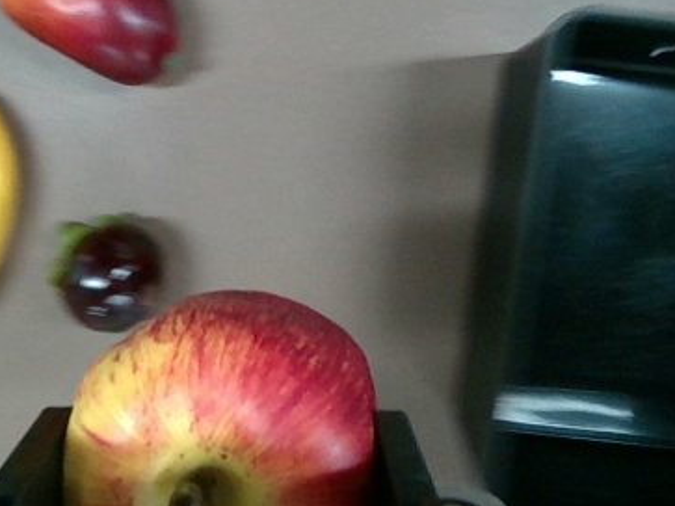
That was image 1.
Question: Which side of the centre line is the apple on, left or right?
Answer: left

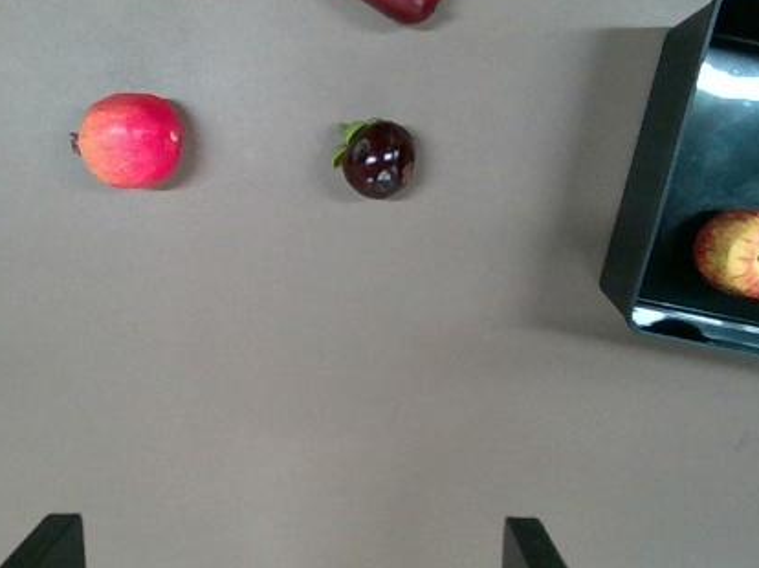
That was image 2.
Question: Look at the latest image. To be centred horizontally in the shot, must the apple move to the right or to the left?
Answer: left

